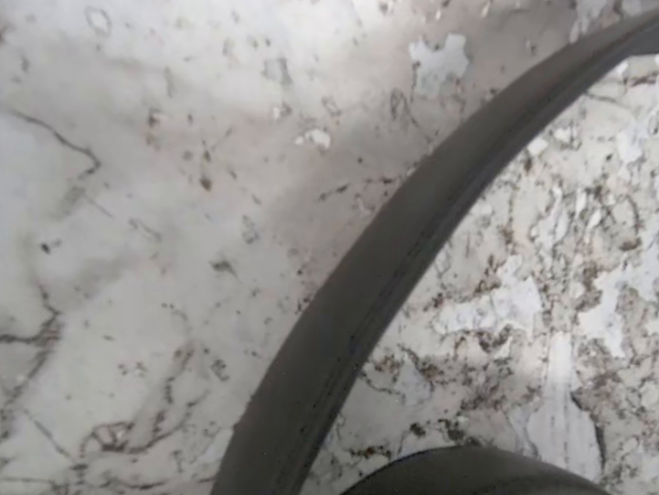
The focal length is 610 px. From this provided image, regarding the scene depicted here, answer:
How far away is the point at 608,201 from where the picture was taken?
0.539 feet

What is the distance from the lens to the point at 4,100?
11.3 cm

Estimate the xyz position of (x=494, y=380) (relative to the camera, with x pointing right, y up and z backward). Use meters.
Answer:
(0.043, -0.032, -0.151)

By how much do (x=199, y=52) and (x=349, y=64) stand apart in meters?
0.031

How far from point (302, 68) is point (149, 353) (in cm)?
6.1

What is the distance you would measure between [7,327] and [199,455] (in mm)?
41

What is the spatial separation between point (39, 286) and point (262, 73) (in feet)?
0.185

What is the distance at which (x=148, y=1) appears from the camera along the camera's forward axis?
0.401ft

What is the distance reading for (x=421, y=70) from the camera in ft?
0.470

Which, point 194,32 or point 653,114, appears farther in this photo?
point 653,114

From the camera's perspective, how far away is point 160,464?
0.120 meters

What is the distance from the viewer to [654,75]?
6.69 inches

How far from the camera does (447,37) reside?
0.478 ft

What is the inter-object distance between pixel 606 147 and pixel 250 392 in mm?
111

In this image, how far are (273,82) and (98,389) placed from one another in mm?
65

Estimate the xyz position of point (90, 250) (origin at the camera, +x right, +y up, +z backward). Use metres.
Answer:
(-0.043, -0.002, -0.117)

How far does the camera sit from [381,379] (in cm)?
13.9

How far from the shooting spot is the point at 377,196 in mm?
139

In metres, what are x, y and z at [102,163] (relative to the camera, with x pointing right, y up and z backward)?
(-0.040, 0.013, -0.119)

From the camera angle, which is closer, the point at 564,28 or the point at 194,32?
the point at 194,32
